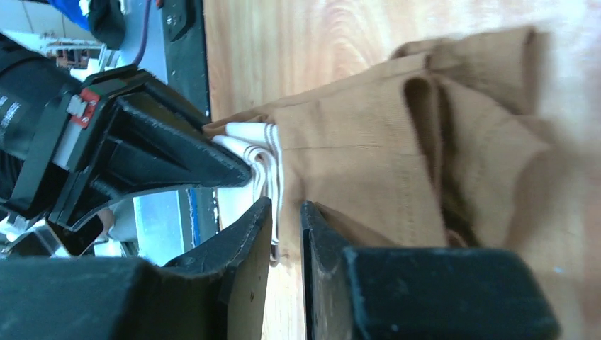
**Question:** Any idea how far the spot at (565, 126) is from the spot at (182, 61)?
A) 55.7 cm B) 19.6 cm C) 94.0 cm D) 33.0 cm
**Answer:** D)

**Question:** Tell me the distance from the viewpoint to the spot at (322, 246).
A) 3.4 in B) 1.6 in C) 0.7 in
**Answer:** A)

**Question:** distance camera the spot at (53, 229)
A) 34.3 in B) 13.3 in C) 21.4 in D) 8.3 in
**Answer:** D)

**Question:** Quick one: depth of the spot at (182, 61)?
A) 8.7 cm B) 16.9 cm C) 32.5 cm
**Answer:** C)

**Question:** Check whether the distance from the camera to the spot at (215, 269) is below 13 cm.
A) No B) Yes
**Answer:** B)

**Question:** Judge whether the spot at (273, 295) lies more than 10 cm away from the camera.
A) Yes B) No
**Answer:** A)

